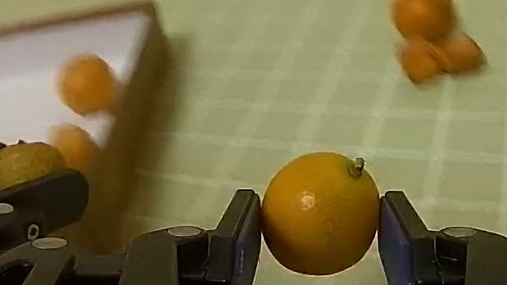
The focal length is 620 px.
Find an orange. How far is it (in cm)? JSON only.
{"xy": [323, 203], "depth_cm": 13.2}
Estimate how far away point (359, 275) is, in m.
0.259
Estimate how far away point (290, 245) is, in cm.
13.1
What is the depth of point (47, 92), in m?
0.427
